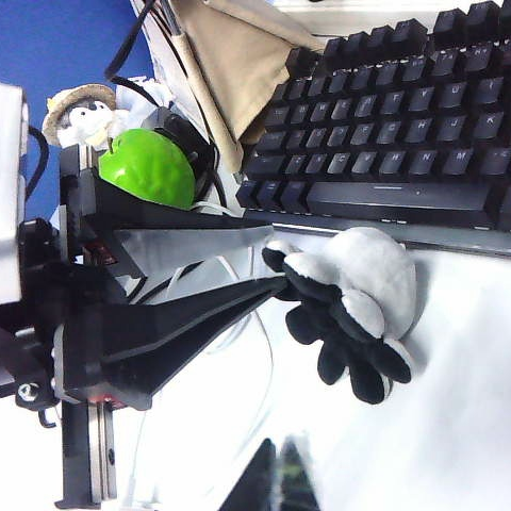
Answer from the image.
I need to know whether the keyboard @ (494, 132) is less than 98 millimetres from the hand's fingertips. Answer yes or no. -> no
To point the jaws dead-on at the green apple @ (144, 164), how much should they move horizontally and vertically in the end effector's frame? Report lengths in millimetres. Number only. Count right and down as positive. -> (-130, 51)
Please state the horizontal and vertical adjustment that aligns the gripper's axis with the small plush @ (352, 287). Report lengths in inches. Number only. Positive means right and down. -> (0.8, 1.8)
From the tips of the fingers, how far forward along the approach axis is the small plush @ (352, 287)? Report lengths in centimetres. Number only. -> 11.8
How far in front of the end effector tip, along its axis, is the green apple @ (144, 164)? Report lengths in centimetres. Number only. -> 27.9
